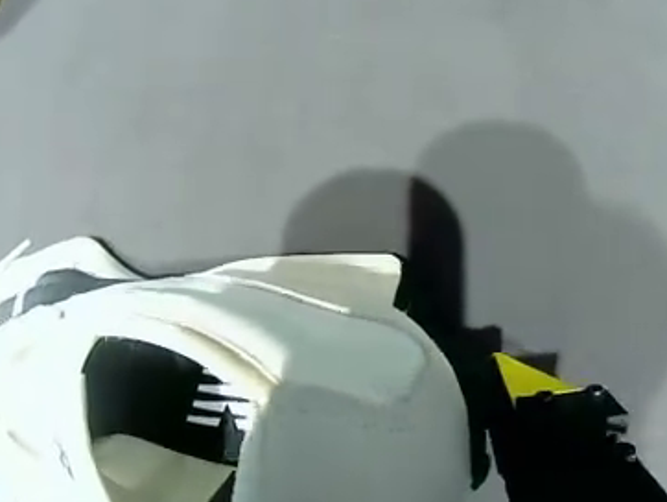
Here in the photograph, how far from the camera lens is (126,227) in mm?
179

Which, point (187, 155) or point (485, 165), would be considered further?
point (187, 155)

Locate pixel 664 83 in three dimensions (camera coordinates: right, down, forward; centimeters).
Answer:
(14.8, -7.7, 12.0)

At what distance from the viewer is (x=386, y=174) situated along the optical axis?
0.150 m

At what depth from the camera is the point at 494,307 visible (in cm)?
14.1

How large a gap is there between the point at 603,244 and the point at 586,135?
47mm

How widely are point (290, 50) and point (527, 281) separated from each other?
14.2cm

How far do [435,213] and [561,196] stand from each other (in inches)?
2.03

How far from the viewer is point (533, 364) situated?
5.43 inches

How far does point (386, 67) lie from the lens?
149 mm

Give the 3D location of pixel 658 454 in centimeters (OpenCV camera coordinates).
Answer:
(14.7, 10.8, 12.2)

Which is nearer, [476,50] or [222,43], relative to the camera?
[476,50]

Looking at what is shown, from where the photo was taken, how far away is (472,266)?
0.469 ft

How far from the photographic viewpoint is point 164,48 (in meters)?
0.175

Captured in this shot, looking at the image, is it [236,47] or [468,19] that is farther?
[236,47]

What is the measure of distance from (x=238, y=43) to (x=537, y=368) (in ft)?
0.644

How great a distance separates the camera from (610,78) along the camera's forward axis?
12.7 centimetres

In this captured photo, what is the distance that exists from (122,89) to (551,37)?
219 millimetres

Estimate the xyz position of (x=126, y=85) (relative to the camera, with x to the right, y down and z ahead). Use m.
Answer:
(-0.120, -0.084, 0.181)

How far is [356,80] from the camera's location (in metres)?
0.152

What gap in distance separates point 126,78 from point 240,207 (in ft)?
0.358
